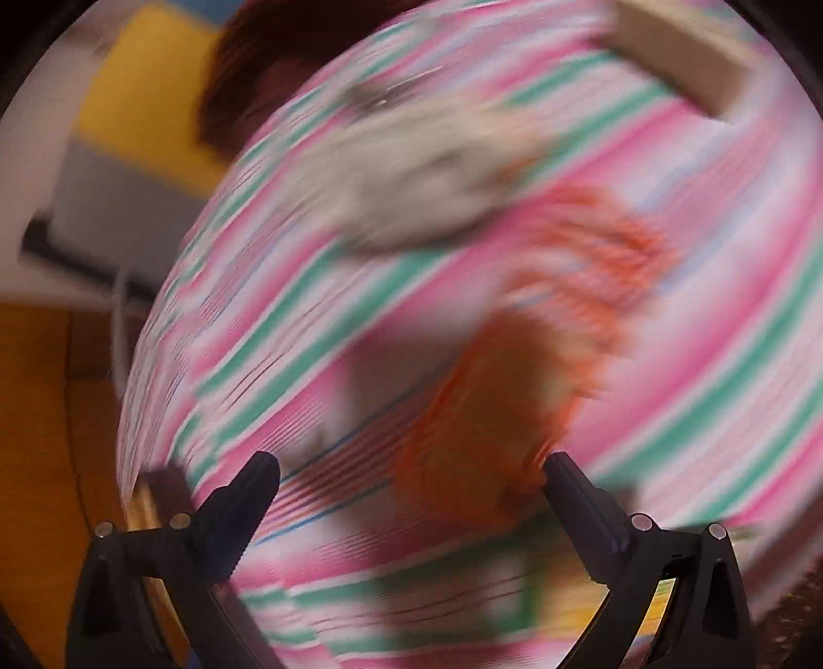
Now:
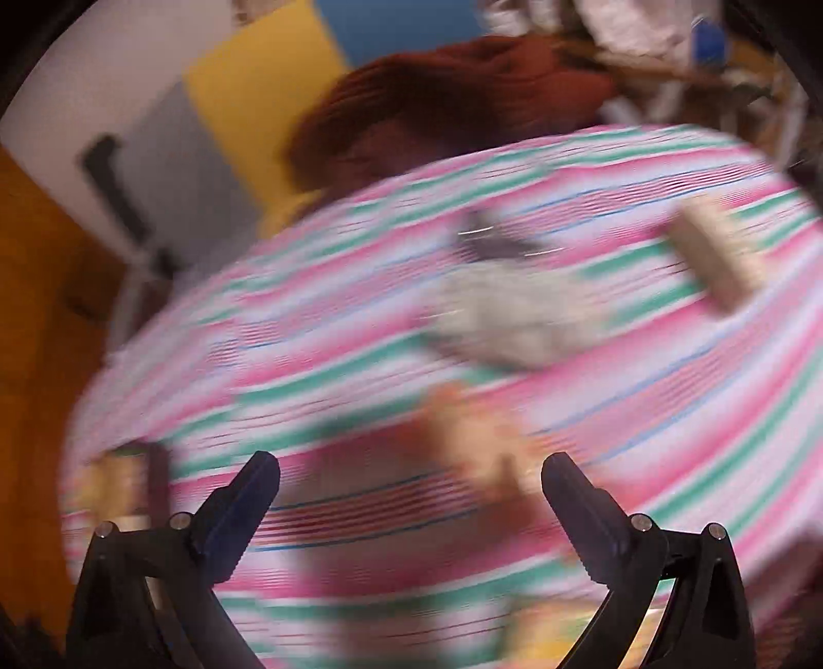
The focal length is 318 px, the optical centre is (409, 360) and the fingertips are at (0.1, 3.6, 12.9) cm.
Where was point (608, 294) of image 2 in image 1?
[548, 110]
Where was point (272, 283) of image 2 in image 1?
[200, 264]
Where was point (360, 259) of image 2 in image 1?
[261, 202]
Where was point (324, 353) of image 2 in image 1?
[253, 311]
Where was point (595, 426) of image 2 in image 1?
[578, 289]
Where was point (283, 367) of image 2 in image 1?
[226, 341]
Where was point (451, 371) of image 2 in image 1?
[377, 273]
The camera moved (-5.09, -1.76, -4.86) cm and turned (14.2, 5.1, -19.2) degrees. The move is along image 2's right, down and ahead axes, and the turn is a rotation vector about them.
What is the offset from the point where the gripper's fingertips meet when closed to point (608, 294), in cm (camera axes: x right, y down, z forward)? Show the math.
Match in image 1: (548, 110)
Lens distortion: too large to triangulate
Depth by eye ≈ 20.0 cm
Right of the camera ≈ 14.9 cm
Down from the camera ≈ -5.0 cm
Offset = (right, down, depth) - fingertips = (14.9, -5.0, 20.0) - (0.1, 3.6, 12.9) = (14.8, -8.6, 7.1) cm
Between the fingers? no
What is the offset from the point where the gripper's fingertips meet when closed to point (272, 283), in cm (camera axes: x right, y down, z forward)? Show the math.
Match in image 1: (200, 264)
Lens distortion: too large to triangulate
Depth by eye ≈ 30.8 cm
Right of the camera ≈ -14.6 cm
Down from the camera ≈ -8.2 cm
Offset = (right, down, depth) - fingertips = (-14.6, -8.2, 30.8) - (0.1, 3.6, 12.9) = (-14.7, -11.8, 17.9) cm
Between the fingers? no
